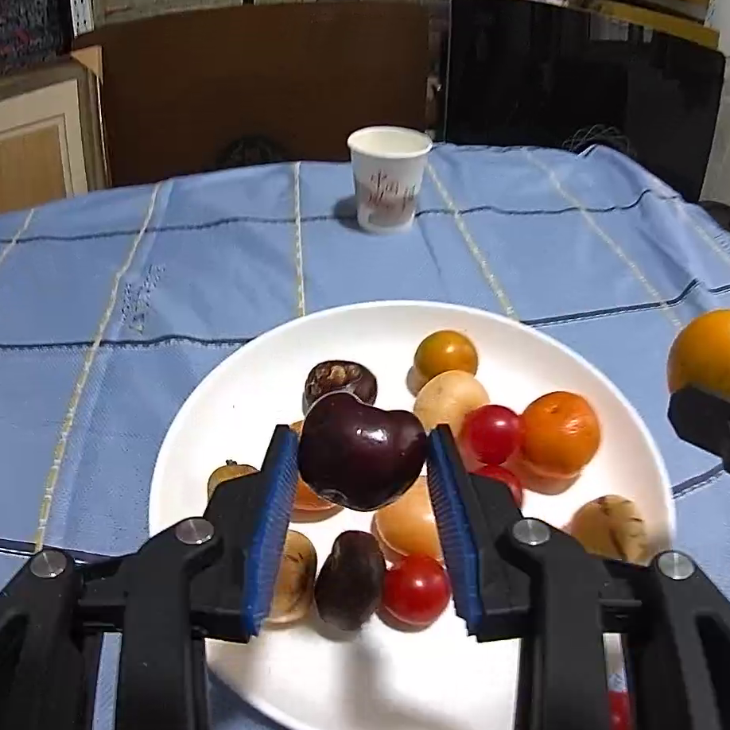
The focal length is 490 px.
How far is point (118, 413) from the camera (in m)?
0.280
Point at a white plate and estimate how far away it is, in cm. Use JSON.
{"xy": [387, 691], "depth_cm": 16.1}
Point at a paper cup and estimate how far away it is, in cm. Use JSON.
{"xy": [387, 156], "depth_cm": 38.6}
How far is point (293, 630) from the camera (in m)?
0.182
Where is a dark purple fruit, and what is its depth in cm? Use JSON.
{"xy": [360, 454], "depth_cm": 11.4}
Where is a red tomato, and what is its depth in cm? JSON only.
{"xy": [417, 590], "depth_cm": 17.6}
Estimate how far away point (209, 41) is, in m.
1.004
